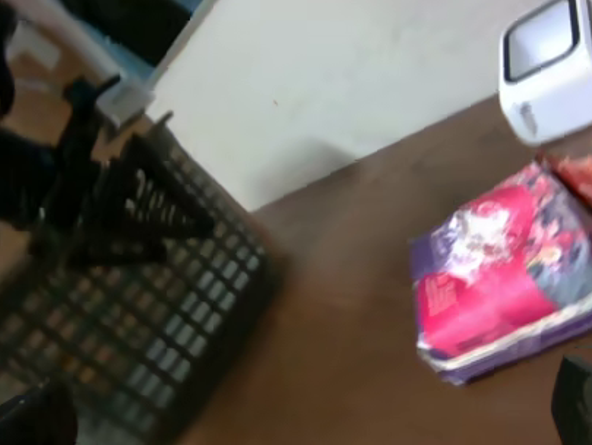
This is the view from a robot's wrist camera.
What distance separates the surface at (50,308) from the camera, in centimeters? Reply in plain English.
The surface at (50,308) sits 49.2 cm from the camera.
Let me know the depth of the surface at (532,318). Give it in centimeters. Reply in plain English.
From where the picture was taken, the surface at (532,318) is about 27.2 cm away.
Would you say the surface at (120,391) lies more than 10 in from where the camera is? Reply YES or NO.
YES
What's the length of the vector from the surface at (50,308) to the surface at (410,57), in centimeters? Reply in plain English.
distance from the surface at (50,308) to the surface at (410,57) is roughly 53.9 cm
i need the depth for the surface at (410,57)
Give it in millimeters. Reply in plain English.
In camera coordinates, the surface at (410,57) has a depth of 648 mm.
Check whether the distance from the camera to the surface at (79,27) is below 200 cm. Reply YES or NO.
YES
